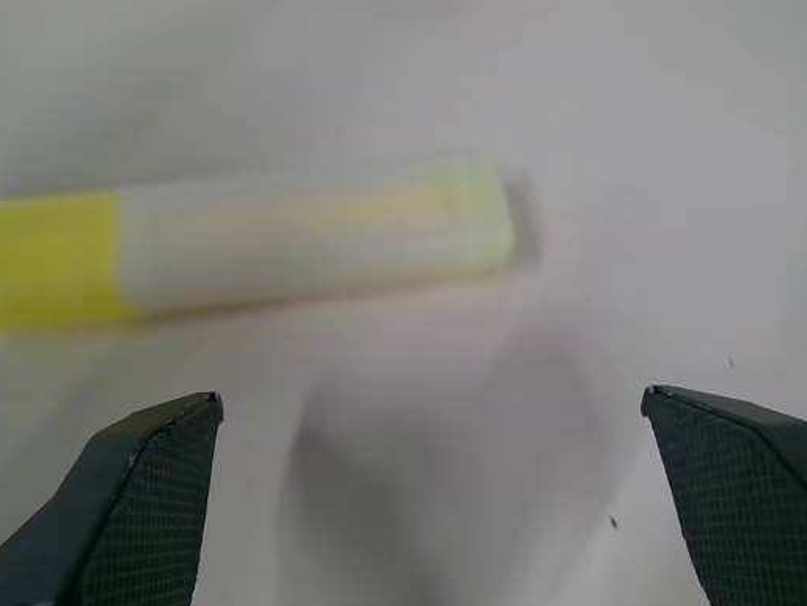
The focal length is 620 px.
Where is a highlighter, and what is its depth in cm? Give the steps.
Position in the image: (228, 244)
Edges: (227, 180), (238, 308)
Span in pixels = sqrt((238 - 227)^2 + (308 - 180)^2) = 128 px
Physical span ≈ 2.5 cm
Depth = focal length * physical span / span in pixels = 620 * 2.5 / 128 = 12.1 cm
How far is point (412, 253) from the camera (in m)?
0.13
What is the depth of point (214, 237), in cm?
12.0
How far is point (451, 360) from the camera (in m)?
0.12
